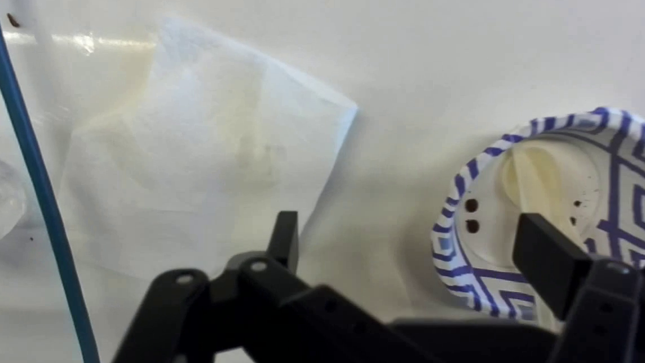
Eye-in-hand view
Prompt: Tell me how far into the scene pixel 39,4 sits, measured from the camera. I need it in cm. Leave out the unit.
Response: 22.6

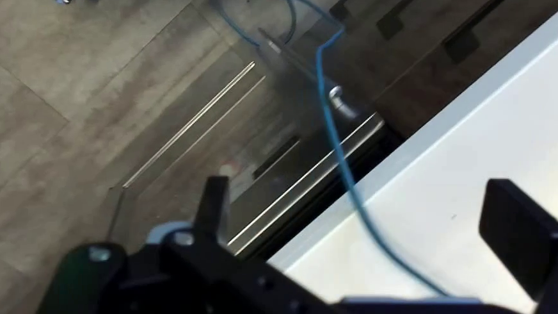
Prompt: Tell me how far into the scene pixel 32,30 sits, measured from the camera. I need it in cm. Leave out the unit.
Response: 117.6

